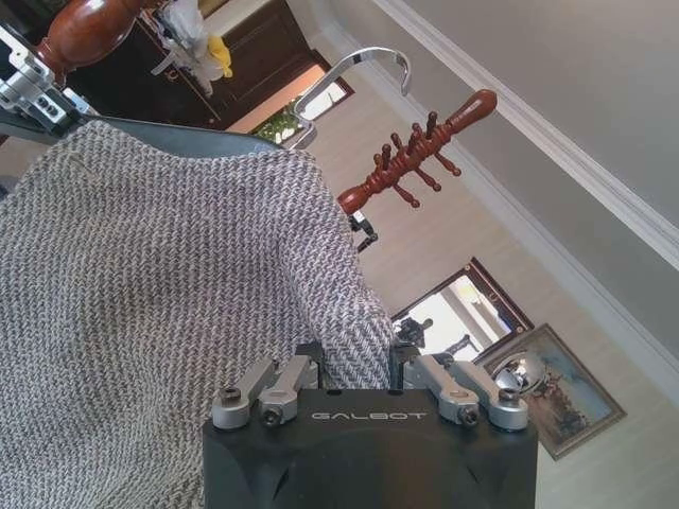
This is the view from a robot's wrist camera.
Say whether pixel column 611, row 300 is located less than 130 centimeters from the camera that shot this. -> no
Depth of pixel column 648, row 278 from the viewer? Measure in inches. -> 103.1 inches
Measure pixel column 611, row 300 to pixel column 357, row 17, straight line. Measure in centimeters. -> 363.3 centimeters
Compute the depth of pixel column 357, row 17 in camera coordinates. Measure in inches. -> 170.9 inches
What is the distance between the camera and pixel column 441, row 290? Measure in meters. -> 3.612 meters
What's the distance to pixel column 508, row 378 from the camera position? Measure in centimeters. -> 160.5 centimeters
